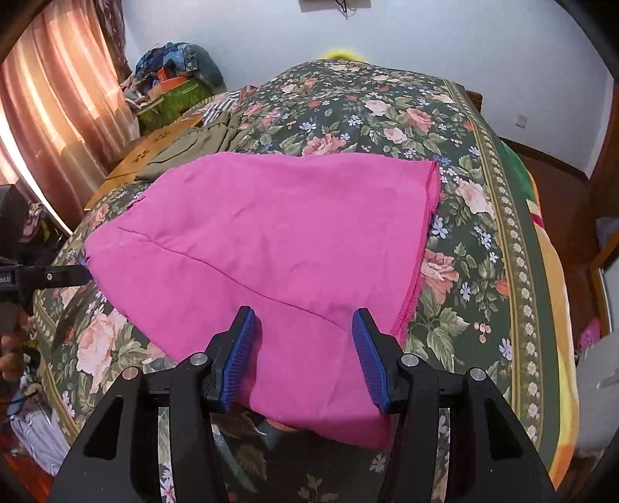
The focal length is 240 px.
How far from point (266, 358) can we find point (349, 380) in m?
0.040

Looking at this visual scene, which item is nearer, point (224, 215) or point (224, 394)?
point (224, 394)

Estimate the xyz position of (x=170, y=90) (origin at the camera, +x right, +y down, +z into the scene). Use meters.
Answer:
(-0.875, -1.105, 1.116)

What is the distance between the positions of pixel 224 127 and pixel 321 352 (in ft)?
1.494

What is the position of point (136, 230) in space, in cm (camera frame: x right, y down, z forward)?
(-14.4, -2.3, 17.0)

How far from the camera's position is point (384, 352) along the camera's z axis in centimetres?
8.1

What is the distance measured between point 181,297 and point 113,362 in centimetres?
6.2

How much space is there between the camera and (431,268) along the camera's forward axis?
0.523 feet

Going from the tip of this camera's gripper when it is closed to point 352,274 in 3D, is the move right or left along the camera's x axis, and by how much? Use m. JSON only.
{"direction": "right", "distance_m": 0.027}

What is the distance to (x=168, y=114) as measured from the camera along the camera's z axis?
121.6cm

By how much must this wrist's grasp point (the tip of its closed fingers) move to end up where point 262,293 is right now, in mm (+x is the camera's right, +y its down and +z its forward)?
(-23, -16, 0)

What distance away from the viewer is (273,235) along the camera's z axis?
0.157 meters

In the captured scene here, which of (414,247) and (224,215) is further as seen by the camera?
(224,215)

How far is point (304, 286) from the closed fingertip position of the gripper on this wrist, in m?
0.020

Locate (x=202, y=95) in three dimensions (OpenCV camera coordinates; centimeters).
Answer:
(-74.7, -119.7, 136.3)

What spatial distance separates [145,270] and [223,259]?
0.060 metres

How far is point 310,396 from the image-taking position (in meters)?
0.092

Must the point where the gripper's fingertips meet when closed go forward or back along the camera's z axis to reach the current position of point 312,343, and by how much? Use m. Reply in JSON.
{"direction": "back", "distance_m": 0.019}

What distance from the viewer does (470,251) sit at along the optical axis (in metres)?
0.178

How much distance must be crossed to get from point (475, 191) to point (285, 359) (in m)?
0.282

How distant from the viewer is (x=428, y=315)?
13.8 centimetres

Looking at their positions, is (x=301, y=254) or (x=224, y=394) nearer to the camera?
(x=224, y=394)

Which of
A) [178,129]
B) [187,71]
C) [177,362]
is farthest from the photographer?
[187,71]

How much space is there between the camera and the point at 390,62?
3.306 feet

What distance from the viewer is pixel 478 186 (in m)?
0.232

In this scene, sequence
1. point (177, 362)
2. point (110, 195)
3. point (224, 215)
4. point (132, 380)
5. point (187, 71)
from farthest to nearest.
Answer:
1. point (187, 71)
2. point (110, 195)
3. point (224, 215)
4. point (177, 362)
5. point (132, 380)
